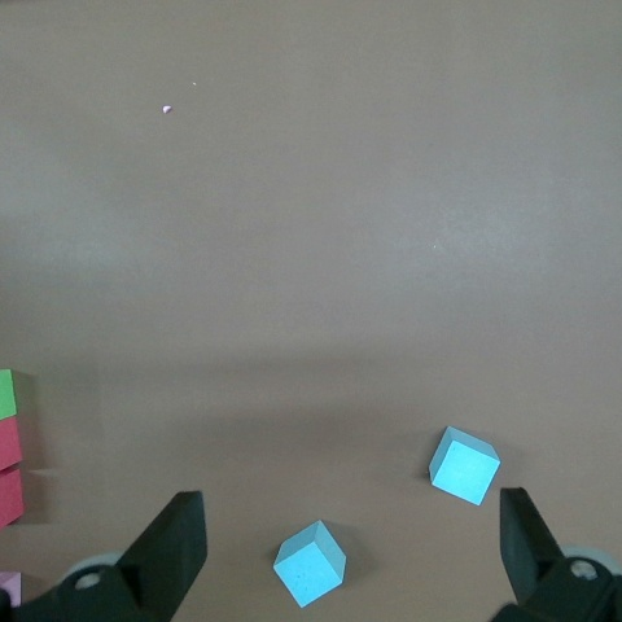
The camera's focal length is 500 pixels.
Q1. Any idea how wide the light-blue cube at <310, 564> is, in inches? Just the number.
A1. 3.0

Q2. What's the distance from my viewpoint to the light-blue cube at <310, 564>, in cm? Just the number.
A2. 58.3

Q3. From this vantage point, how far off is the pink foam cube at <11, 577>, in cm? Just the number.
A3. 64.8

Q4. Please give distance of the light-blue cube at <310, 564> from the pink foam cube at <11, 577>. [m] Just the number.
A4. 0.408

